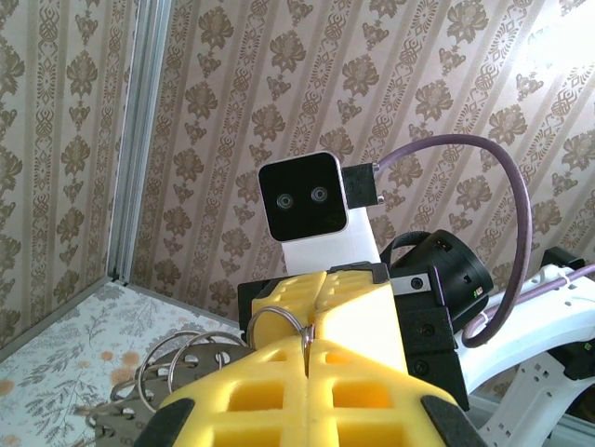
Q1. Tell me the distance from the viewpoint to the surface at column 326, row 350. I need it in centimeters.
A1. 8.3 cm

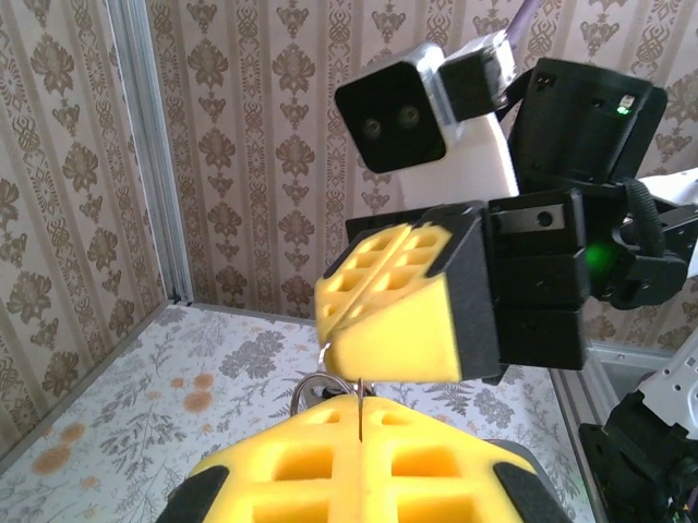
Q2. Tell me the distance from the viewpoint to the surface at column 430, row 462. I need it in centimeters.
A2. 7.3 cm

